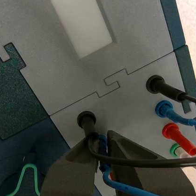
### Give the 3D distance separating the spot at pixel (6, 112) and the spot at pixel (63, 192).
~8.2 centimetres.

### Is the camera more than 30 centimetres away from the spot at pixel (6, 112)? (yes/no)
No.

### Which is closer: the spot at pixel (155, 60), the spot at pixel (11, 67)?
The spot at pixel (11, 67).

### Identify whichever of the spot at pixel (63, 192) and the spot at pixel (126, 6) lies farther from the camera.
The spot at pixel (126, 6).

